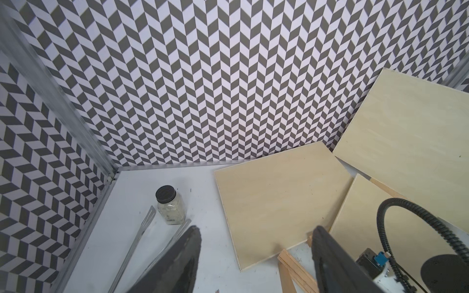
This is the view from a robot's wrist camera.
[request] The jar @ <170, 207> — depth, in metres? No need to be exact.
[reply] About 0.42 m
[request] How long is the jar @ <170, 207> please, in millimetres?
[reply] About 114 mm
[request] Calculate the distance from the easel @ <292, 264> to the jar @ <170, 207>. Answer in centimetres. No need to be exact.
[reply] About 32 cm
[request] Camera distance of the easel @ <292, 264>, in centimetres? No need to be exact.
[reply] About 38 cm
